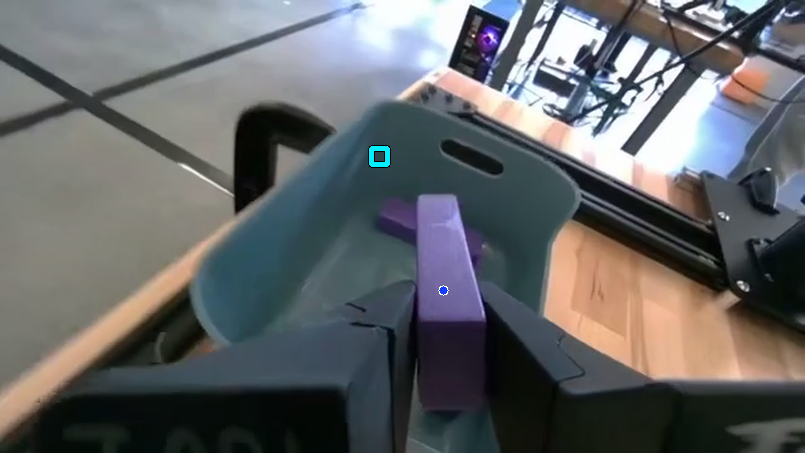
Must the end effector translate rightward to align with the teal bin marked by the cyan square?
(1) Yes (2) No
2
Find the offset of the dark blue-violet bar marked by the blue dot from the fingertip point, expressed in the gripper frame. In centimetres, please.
0.2 centimeters to the left, 1.2 centimeters up, 1.5 centimeters back
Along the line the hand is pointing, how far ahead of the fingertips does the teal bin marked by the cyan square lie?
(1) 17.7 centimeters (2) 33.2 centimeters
1
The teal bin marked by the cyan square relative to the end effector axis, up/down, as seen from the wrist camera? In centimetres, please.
0.9 centimeters up
